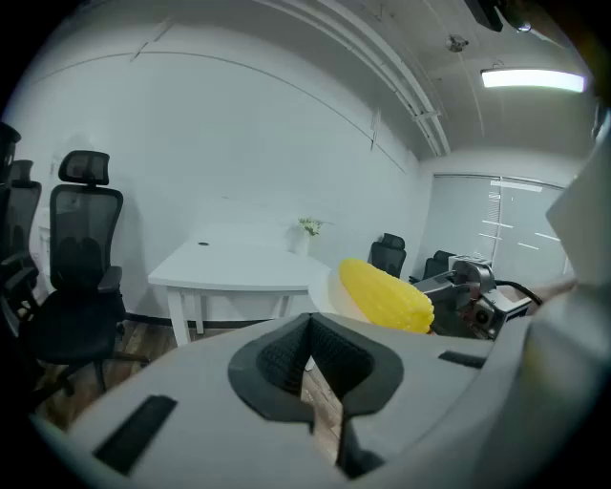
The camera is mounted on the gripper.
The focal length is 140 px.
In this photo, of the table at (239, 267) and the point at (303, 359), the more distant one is the table at (239, 267).
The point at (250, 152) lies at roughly 903 millimetres from the camera.
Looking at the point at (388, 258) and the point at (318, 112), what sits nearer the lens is the point at (318, 112).
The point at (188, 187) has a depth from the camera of 767 millimetres.
